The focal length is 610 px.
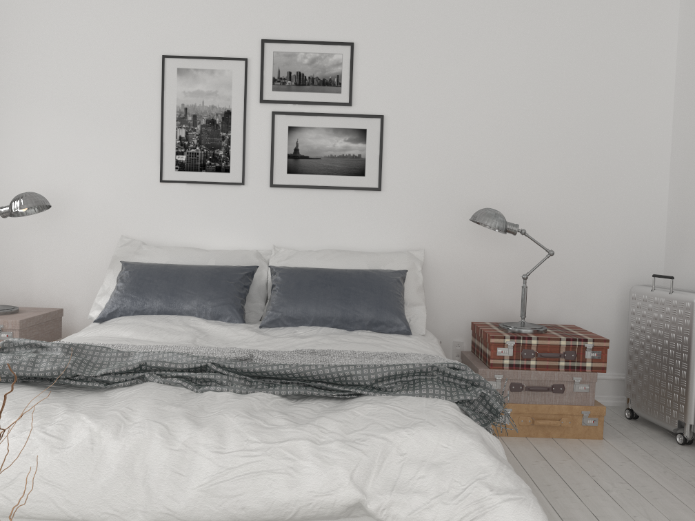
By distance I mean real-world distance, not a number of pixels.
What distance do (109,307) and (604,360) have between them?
270 centimetres

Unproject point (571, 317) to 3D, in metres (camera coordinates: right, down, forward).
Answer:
(1.47, 0.37, 4.02)

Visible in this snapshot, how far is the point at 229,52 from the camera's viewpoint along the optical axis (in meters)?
3.93

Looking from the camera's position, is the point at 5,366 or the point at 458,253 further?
the point at 458,253

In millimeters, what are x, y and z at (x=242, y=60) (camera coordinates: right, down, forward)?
(-675, -1281, 3926)

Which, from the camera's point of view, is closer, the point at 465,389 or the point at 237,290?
the point at 465,389

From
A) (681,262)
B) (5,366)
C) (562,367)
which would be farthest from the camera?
(681,262)

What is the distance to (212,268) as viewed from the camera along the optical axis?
353 centimetres

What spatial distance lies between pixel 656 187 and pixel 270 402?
10.3 feet

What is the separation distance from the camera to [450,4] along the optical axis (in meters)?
3.92

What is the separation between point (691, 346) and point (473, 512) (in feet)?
7.23

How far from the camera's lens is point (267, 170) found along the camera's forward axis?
3963 millimetres

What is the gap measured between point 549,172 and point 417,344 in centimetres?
163

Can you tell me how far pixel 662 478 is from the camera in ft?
9.24

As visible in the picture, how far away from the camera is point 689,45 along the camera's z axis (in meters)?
3.79

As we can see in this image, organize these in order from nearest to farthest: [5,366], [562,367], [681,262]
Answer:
[5,366], [562,367], [681,262]

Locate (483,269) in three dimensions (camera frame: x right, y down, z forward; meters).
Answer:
(0.89, 0.06, 4.00)

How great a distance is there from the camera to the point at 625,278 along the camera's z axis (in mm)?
4005

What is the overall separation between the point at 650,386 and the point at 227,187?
2840mm

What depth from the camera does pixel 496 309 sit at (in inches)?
158

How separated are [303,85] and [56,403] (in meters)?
2.63

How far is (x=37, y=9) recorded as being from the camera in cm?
391

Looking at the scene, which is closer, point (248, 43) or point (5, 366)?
point (5, 366)
